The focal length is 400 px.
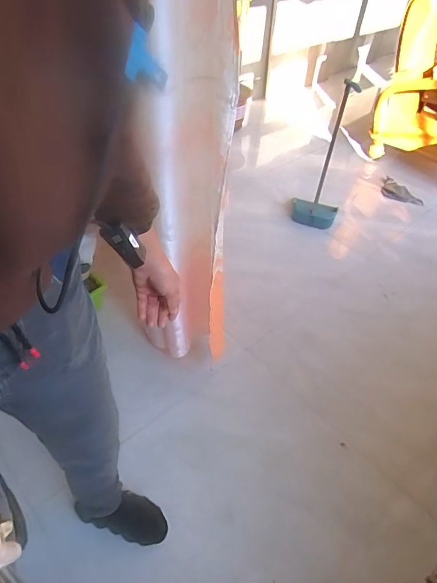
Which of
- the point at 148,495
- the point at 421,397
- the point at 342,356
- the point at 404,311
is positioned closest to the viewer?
the point at 148,495

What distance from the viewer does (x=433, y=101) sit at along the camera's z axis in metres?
1.993

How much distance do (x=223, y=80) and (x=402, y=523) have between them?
1.143m

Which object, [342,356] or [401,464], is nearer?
[401,464]

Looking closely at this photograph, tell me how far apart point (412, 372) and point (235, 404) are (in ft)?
2.862

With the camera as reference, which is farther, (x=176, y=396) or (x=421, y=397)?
(x=421, y=397)

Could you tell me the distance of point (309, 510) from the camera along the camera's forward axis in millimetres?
1060

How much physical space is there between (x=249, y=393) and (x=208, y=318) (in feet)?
1.072

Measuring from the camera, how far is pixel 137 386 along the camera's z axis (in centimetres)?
125.9

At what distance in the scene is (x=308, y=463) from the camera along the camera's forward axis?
1.149 meters

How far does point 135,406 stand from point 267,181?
1398 millimetres

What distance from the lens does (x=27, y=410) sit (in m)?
0.602

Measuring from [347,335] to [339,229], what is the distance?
105.8 cm

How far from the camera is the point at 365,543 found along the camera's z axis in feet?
3.341

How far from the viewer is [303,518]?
3.426ft

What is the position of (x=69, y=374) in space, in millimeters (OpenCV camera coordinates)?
(-205, 114, 555)

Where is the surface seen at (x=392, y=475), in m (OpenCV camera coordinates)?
(0.491, 0.519, 1.139)

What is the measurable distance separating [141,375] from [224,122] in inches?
32.57

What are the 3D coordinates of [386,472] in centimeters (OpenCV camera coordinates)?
(47.3, 51.1, 114.1)

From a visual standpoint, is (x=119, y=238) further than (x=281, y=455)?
No

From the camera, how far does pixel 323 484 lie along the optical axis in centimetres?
111.4

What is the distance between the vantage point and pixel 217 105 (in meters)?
0.747

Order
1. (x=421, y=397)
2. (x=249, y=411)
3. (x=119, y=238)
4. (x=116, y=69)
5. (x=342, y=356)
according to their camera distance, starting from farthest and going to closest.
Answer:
(x=421, y=397) → (x=342, y=356) → (x=249, y=411) → (x=119, y=238) → (x=116, y=69)
